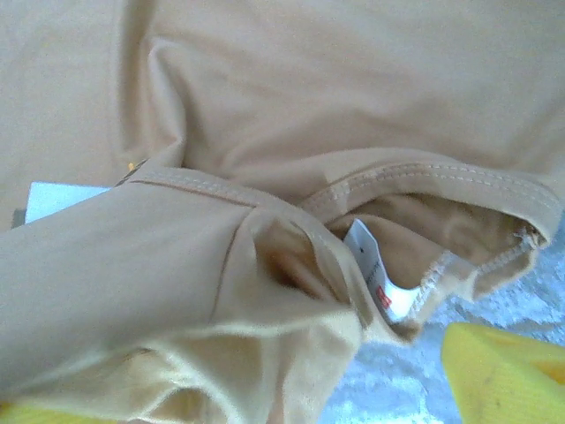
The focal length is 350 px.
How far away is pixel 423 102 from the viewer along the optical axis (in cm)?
14.8

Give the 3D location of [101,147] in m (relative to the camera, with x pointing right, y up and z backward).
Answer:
(-0.093, 0.033, -0.174)

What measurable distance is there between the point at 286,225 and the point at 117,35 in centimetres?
13.8

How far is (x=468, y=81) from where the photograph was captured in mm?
145

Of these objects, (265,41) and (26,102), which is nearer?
(265,41)

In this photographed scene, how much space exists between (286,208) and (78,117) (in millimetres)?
128

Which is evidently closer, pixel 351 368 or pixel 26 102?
pixel 351 368

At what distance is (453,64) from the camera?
0.146m

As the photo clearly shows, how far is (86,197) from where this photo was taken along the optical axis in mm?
173

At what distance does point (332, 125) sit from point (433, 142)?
0.044m

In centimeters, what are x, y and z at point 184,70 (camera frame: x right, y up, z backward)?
(-4.9, 7.0, -16.8)

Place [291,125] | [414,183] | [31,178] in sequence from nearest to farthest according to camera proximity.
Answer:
[414,183] < [291,125] < [31,178]

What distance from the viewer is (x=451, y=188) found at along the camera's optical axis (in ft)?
0.429

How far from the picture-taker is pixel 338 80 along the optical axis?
0.508 feet

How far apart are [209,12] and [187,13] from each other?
0.038 ft

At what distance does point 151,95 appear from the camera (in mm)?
171

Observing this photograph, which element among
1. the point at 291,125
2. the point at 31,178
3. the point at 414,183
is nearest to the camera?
the point at 414,183

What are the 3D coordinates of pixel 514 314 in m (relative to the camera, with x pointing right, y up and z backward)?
(0.094, -0.042, -0.140)

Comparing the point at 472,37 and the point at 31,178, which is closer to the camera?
the point at 472,37

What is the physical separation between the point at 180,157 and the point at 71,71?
0.265 feet

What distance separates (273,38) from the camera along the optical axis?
0.161 meters

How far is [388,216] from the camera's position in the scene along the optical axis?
0.146 m
